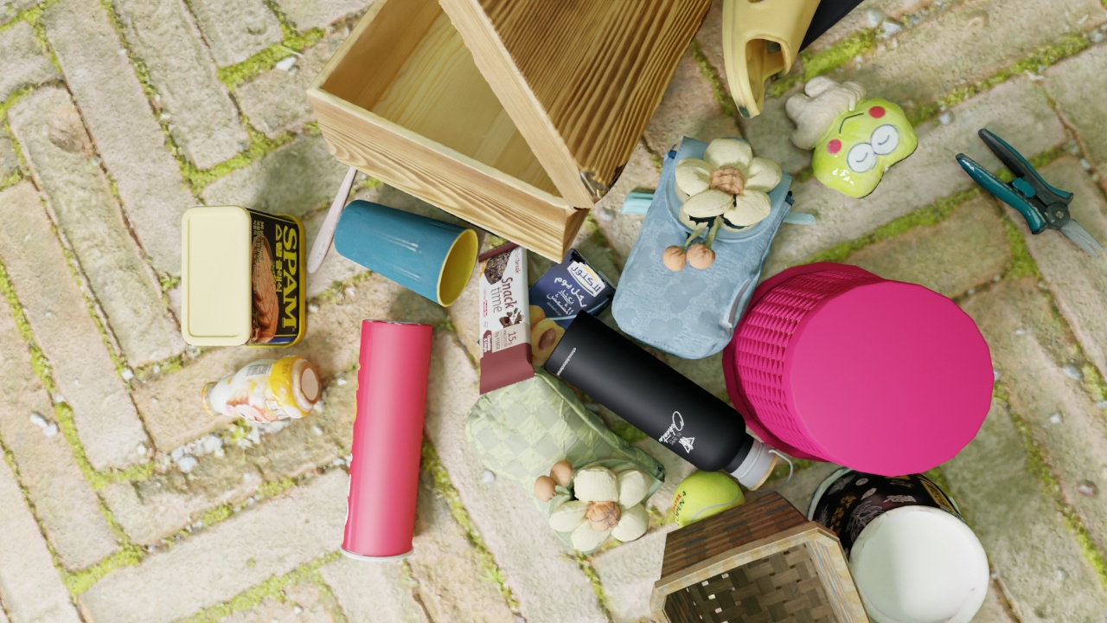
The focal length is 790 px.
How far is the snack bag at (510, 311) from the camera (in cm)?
72.8
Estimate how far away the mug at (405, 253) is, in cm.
76.1
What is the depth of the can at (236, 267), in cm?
76.6
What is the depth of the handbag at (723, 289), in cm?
68.5
